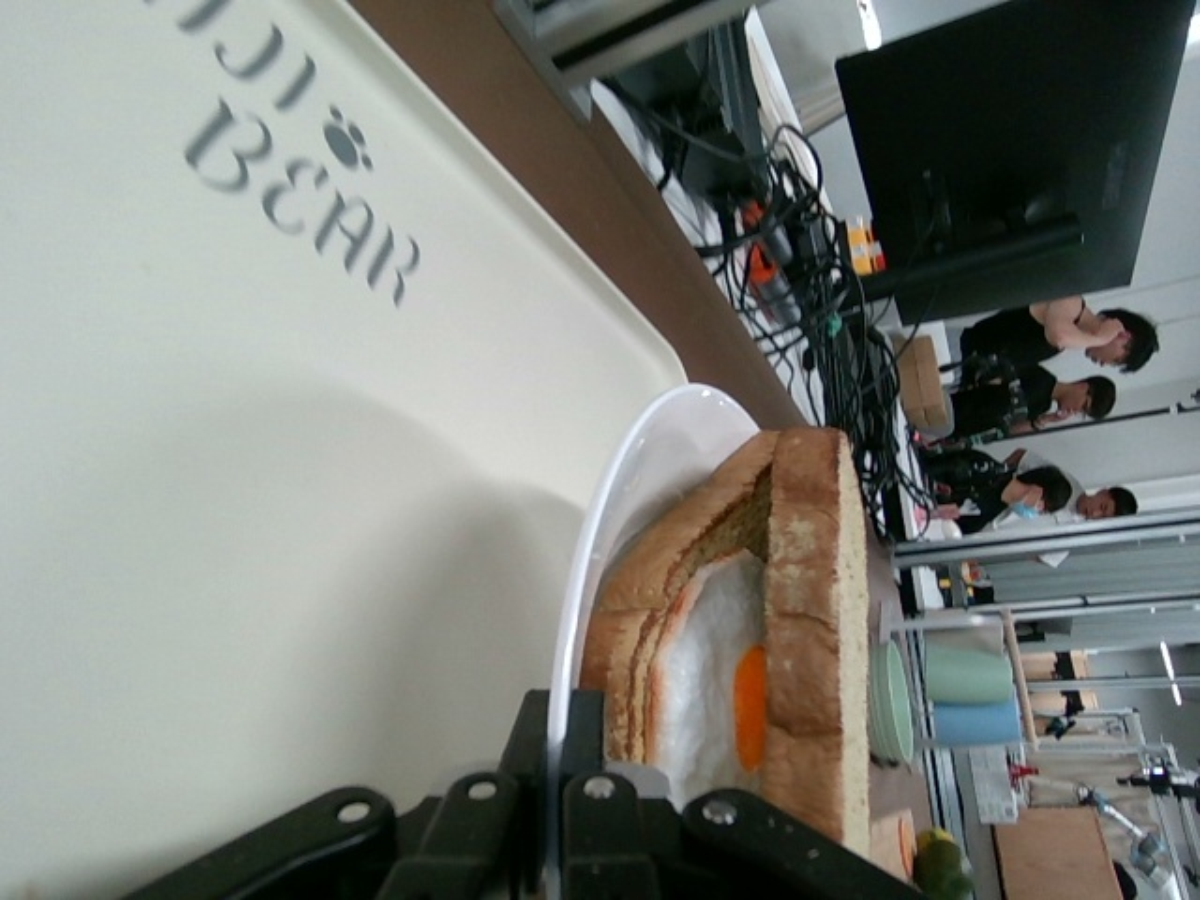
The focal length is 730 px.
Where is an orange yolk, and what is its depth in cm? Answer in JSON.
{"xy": [749, 705], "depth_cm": 20.2}
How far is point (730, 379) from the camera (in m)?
0.60
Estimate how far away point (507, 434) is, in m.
0.29
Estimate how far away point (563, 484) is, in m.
0.32
